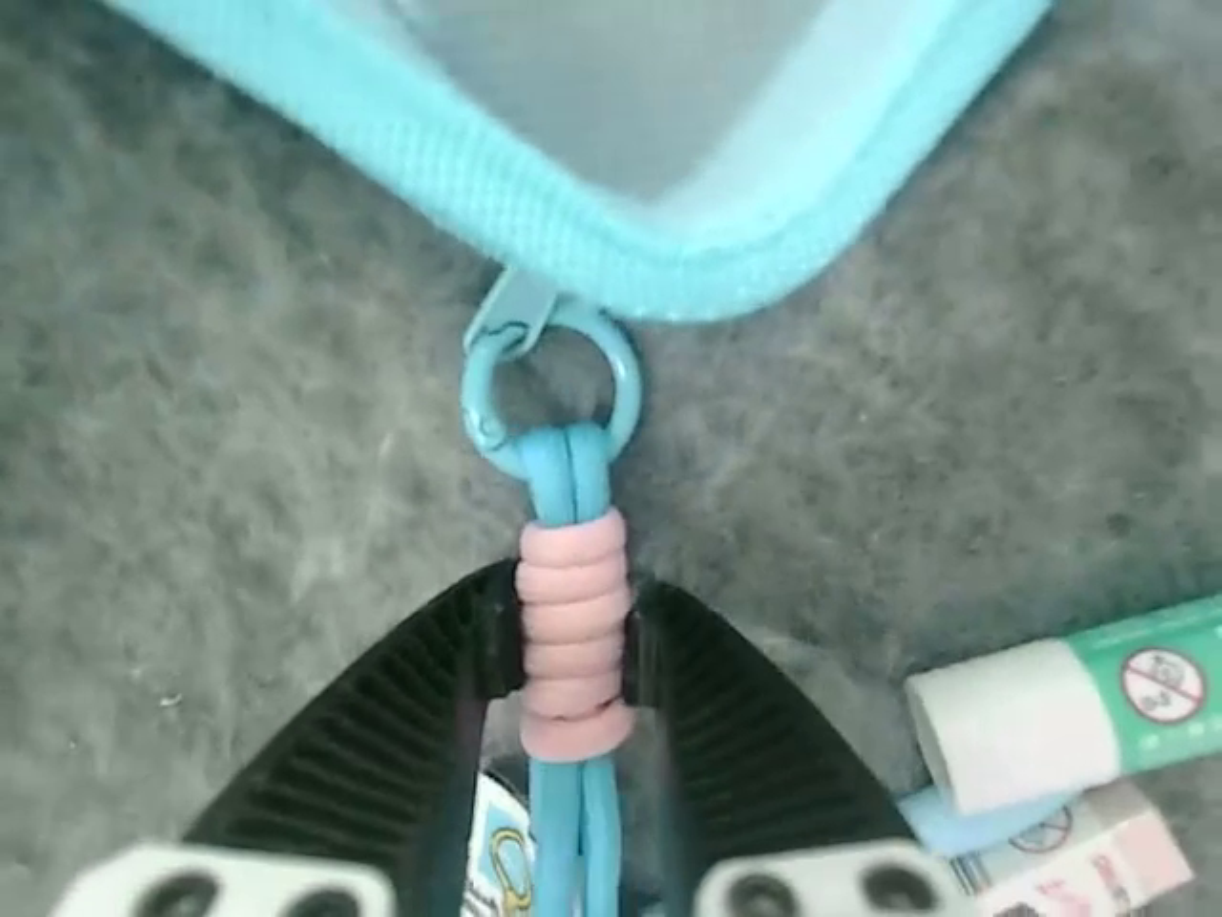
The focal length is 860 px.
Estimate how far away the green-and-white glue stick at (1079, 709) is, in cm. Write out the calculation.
Physical span ≈ 2.1 cm
Edges: (1061, 638), (1099, 784)
Span in the image = √((1099 − 1061)² + (784 − 638)²) = 151 px
Depth = focal length × physical span / span in the image = 860 × 2.1 / 151 = 12.0 cm
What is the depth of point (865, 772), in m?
0.090
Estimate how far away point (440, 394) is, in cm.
11.6
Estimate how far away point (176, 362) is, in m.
0.114
